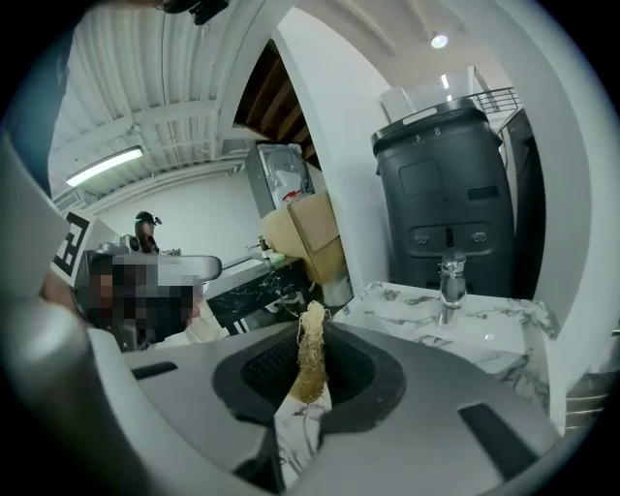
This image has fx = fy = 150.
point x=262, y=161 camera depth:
51.7 inches.
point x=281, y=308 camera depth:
51.2 inches.
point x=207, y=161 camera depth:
95.2 inches.
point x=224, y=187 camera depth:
108.8 inches.
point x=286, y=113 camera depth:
60.2 inches.
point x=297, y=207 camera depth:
25.8 inches.
